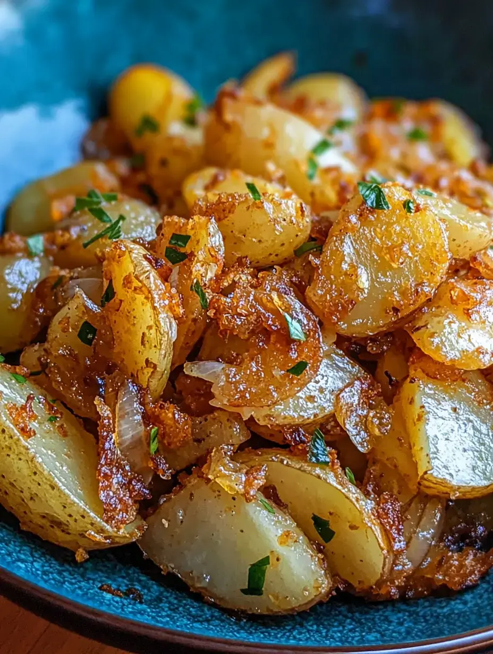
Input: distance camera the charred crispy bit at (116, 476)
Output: 27.7 centimeters.
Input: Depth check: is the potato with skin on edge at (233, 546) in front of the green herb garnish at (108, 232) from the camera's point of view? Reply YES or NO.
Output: YES.
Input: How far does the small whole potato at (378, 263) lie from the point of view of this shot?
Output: 29.1 centimeters.
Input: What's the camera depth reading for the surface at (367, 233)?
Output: 29.2 centimeters.
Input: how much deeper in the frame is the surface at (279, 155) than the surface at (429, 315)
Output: 6.9 centimeters.
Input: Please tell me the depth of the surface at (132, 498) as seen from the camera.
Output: 27.9 centimeters.
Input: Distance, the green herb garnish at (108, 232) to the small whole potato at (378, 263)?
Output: 8.7 centimeters.
